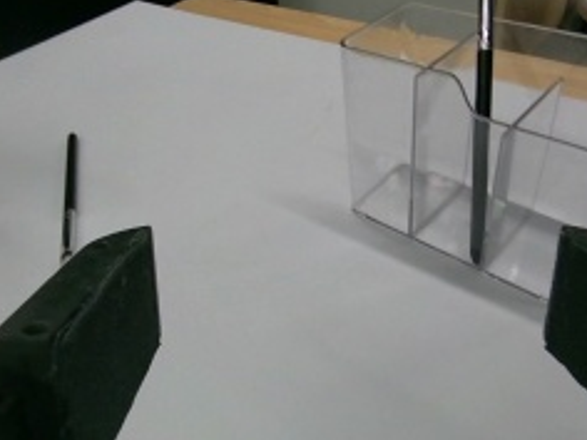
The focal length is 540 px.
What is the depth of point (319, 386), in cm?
22.8
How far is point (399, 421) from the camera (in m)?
0.213
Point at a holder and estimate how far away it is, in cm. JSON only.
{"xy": [578, 85], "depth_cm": 23.8}
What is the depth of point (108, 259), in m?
0.082
